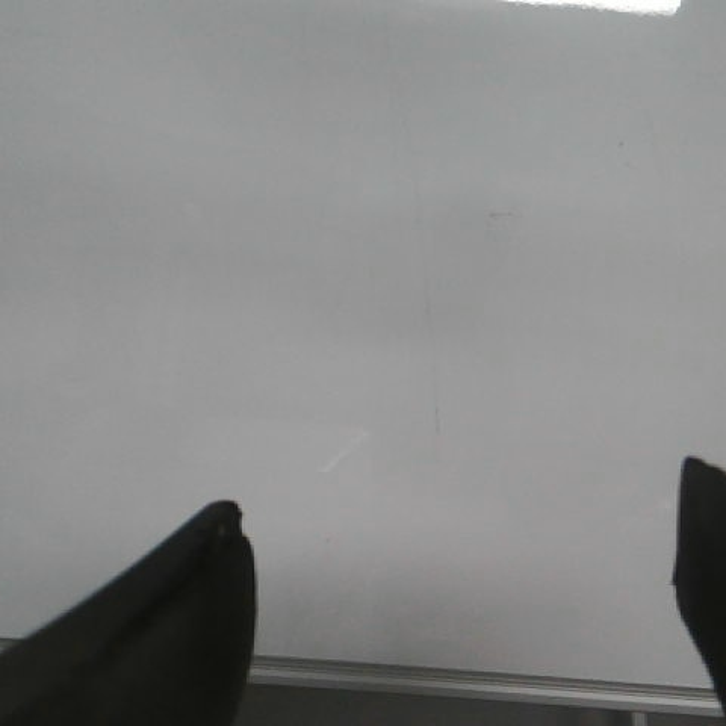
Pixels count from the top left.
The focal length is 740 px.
Gripper aimed at the whiteboard at pixel (415,279), within 40 mm? Write 1 for yes and 0 for no.
1
